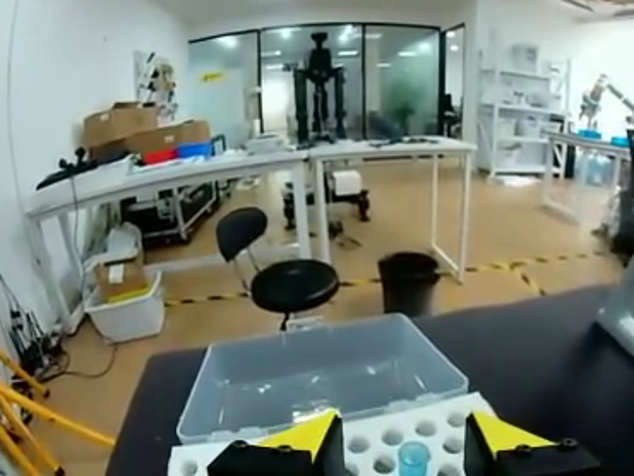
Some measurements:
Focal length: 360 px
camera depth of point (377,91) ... 5.39 meters
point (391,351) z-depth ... 0.22 meters
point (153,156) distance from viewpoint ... 1.69 meters
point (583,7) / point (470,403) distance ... 5.06 meters
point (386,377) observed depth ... 0.21 meters
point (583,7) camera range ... 2.90 meters
